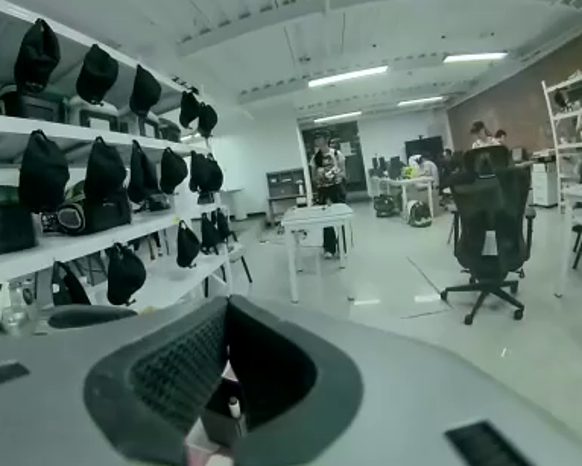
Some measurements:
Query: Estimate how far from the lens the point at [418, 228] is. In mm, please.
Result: Somewhere near 3739 mm.
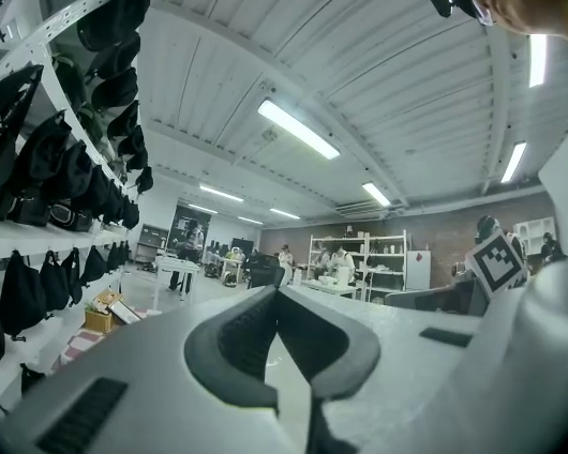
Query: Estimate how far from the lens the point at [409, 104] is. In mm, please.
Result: Somewhere near 1269 mm.
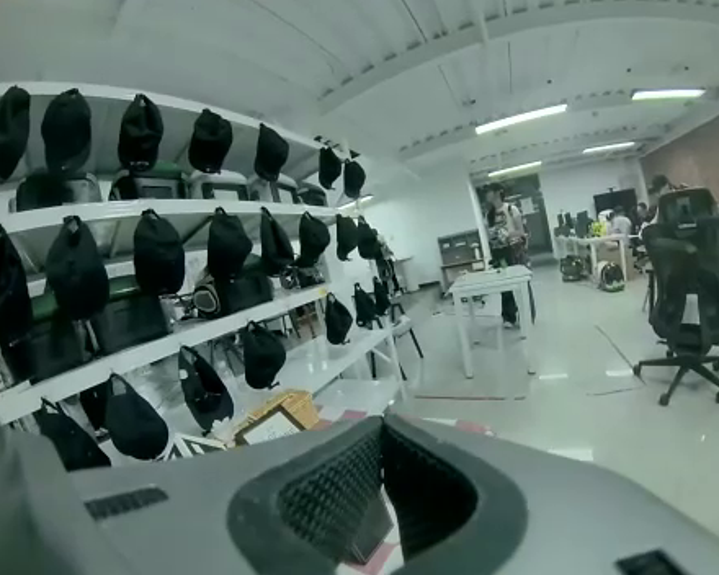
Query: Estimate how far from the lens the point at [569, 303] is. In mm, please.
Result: Somewhere near 2589 mm.
